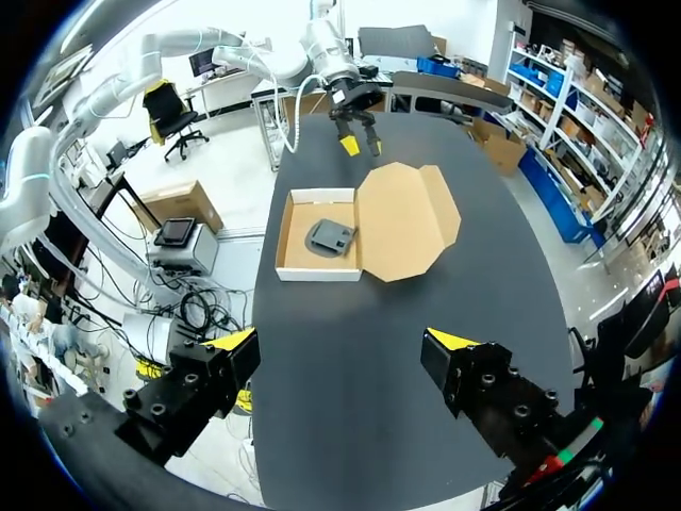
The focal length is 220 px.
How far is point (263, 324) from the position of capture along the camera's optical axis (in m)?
0.357

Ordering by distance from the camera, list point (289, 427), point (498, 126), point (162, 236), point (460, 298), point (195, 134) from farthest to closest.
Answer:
point (195, 134)
point (498, 126)
point (162, 236)
point (460, 298)
point (289, 427)

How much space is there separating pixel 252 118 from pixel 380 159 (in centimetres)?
276.9

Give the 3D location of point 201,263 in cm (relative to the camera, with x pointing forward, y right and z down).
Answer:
(104.2, -76.2, 4.1)

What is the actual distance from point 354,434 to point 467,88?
245.2 centimetres

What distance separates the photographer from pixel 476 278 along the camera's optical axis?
1.290 feet

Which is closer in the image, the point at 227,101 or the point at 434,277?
the point at 434,277

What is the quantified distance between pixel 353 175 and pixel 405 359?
0.444 meters

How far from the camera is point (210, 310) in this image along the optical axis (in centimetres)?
99.8

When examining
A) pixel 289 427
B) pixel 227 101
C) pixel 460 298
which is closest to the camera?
pixel 289 427

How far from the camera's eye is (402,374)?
0.311 m

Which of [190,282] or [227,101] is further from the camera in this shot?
[227,101]

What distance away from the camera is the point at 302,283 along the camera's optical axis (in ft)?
1.303

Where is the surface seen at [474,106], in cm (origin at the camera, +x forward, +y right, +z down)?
(211.6, 175.4, -198.6)

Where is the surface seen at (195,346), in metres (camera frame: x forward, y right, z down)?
(0.071, -0.059, 0.036)

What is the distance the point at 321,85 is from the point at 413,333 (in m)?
0.549

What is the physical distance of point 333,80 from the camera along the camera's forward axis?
0.390 m

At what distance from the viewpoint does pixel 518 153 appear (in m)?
1.484

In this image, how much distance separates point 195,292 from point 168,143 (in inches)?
122.26

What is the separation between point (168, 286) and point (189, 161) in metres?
1.896

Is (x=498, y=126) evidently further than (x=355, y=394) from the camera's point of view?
Yes

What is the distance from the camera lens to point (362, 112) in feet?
1.375

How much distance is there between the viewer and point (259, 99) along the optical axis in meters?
1.154
